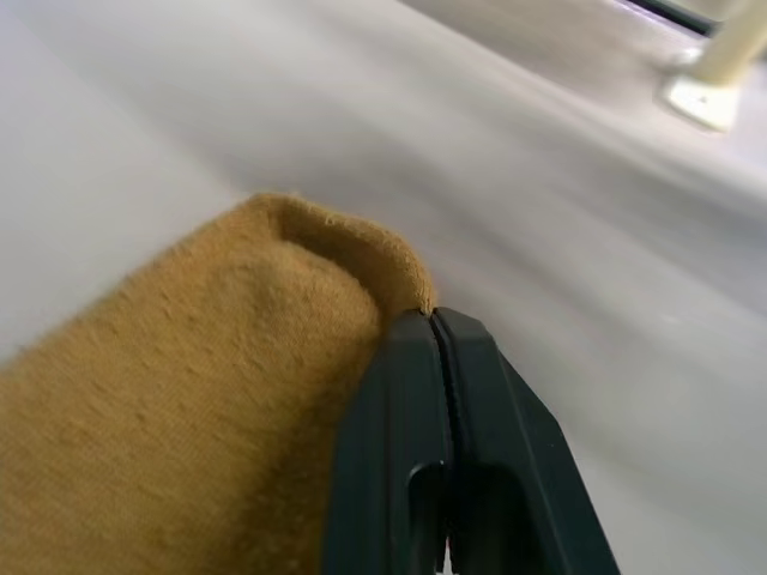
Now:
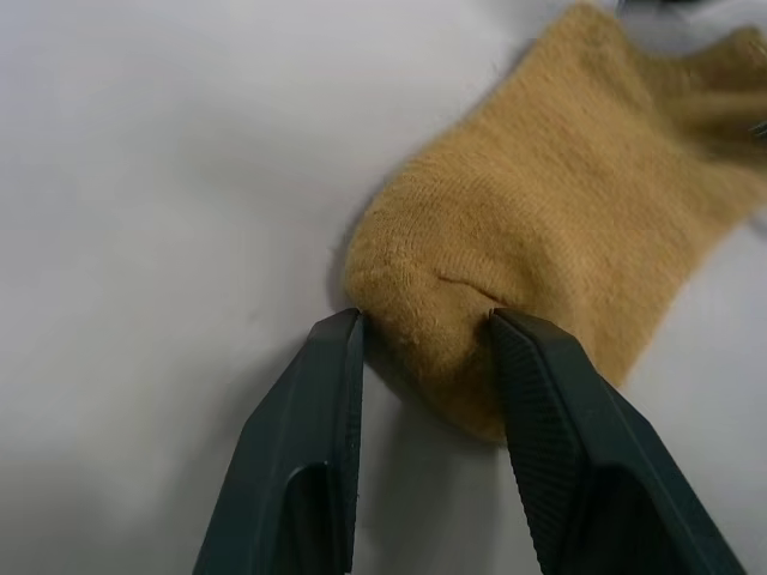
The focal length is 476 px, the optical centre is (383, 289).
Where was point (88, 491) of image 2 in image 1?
out of view
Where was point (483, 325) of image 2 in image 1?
moved
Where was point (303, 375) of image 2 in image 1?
on the gripper
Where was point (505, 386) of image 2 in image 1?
on the gripper
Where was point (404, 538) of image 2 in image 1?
out of view
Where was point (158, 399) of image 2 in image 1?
out of view
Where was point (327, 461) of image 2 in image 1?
on the gripper
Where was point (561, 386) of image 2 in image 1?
on the gripper
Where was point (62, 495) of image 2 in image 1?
out of view
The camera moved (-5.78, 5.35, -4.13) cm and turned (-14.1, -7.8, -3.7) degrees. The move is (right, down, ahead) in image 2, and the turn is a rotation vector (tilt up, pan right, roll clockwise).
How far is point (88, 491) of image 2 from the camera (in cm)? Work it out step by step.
Match in image 1: out of view, so can't triangulate
Depth ≈ 8.4 cm
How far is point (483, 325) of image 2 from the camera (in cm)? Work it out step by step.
Match in image 1: it moved, so can't triangulate
Depth ≈ 10.1 cm
